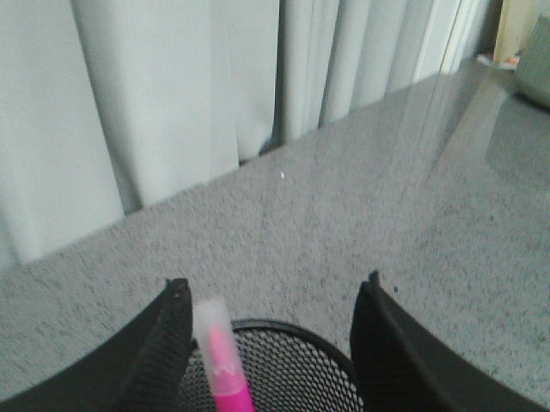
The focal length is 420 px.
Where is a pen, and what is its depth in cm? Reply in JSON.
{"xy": [221, 355], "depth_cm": 16.9}
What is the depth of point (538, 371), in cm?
29.6
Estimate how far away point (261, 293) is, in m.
0.329
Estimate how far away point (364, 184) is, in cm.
49.1
